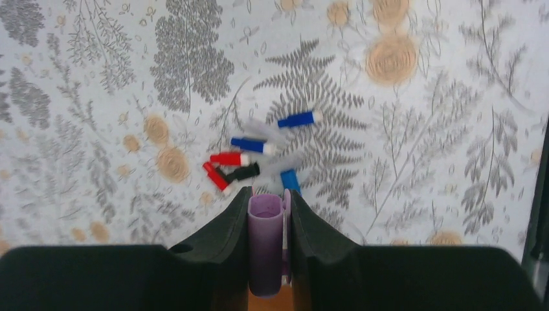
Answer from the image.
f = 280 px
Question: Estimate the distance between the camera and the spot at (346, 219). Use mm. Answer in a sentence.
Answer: Its depth is about 272 mm.

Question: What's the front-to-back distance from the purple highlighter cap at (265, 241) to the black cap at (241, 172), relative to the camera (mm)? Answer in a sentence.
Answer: The black cap at (241, 172) is 163 mm farther back.

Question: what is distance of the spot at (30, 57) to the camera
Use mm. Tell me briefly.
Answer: 314 mm or so.

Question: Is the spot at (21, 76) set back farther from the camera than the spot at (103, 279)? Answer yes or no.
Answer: yes

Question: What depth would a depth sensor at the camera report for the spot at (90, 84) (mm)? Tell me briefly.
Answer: 303 mm from the camera.

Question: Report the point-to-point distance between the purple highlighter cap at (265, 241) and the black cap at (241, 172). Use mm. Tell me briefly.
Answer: About 167 mm apart.

